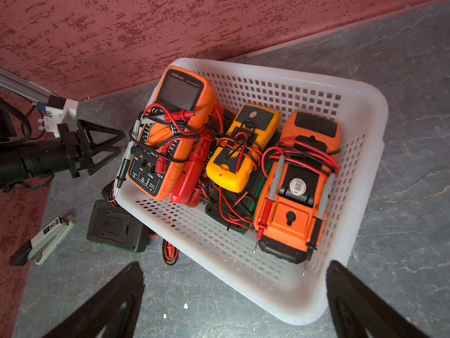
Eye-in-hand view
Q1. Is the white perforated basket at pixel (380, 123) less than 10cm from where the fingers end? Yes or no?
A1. no

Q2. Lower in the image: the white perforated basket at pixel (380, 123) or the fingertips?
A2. the fingertips

